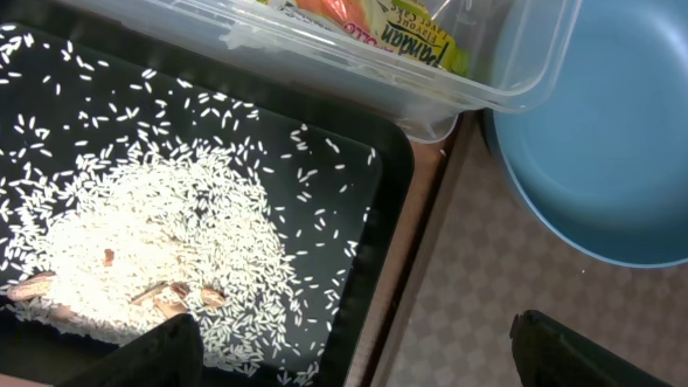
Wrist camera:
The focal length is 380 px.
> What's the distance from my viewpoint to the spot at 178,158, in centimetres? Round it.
It's 24 centimetres away.
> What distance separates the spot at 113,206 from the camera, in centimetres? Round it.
The spot at 113,206 sits about 23 centimetres away.
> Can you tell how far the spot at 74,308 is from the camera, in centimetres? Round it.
Roughly 23 centimetres from the viewpoint.
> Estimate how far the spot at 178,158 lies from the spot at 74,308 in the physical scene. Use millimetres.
Roughly 109 millimetres.
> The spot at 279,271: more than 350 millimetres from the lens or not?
No.
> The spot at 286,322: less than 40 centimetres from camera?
Yes.
